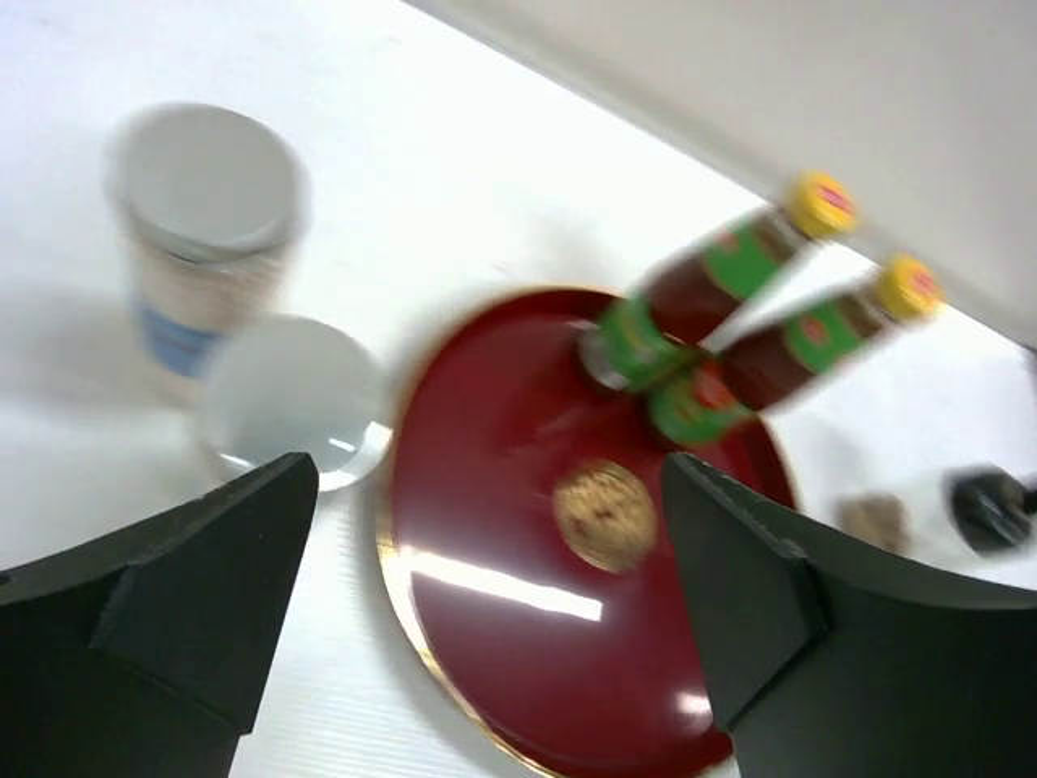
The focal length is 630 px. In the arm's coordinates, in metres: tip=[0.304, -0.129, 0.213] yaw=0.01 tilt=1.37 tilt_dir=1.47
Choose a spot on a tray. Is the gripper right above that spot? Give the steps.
Tray: pixel (559, 641)
Spot straight below the gripper: (310, 594)
Gap right in the image: about 0.139 m
Gap up in the image: about -0.016 m
Image right, in the arm's axes = (cos(yaw), sin(yaw)) = (cos(0.01), sin(0.01)) = (1.000, 0.010)
Image up, in the arm's axes = (-sin(yaw), cos(yaw)) = (-0.010, 1.000)
Move = gap right * image right + gap up * image up = 0.139 * (1.000, 0.010) + (-0.016) * (-0.010, 1.000) = (0.139, -0.015) m
Target = tip + move = (0.304, -0.129) + (0.139, -0.015) = (0.443, -0.144) m
Distance to move = sqrt(0.139^2 + (-0.015)^2) = 0.140 m
Lined up (within 0.02 m)? 0.140 >= 0.02, so no
